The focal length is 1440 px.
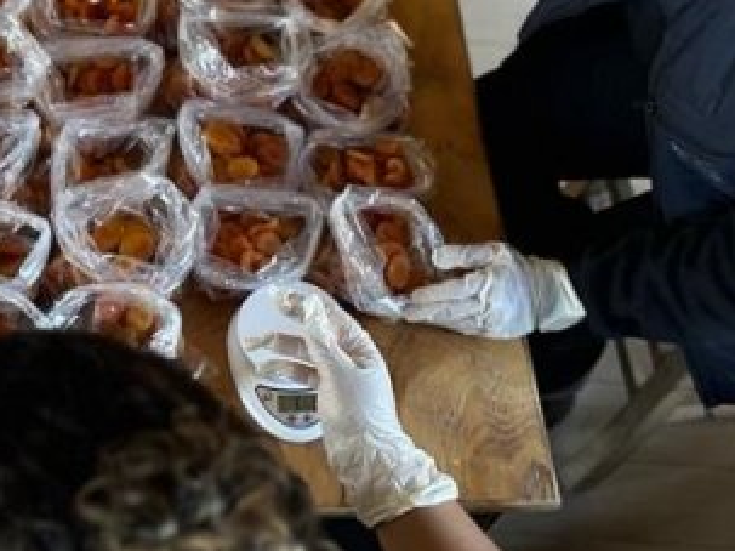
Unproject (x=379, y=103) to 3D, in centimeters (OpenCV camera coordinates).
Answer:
(1, -18, 150)

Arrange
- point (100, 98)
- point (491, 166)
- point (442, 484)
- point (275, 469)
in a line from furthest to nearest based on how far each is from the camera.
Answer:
point (491, 166)
point (100, 98)
point (442, 484)
point (275, 469)

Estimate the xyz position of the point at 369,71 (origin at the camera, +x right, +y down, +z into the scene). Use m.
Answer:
(0.00, -0.21, 1.53)

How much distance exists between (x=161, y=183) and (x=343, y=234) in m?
0.18

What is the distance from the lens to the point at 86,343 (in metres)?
0.71

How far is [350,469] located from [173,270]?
0.82 ft

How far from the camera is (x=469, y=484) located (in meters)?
1.29

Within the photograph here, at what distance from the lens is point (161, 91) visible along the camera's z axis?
4.93ft

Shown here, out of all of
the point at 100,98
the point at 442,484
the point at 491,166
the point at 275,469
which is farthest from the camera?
the point at 491,166

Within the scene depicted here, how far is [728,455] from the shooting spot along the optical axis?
2015 mm

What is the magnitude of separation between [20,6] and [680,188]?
68cm

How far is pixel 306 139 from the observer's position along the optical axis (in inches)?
58.4

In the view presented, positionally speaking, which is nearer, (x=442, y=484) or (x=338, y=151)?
(x=442, y=484)

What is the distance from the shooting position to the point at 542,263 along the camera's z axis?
1.43 meters

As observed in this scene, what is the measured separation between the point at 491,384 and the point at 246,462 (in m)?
0.69

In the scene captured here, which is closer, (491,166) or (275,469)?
(275,469)

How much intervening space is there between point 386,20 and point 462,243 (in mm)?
287

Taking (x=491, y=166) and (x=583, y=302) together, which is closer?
(x=583, y=302)

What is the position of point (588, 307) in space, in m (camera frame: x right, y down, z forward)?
(0.21, 0.03, 1.46)

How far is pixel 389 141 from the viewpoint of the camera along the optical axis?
148 centimetres

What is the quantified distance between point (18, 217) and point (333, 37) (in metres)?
0.40

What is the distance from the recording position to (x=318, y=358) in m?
1.26

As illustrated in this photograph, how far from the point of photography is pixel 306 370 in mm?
1309
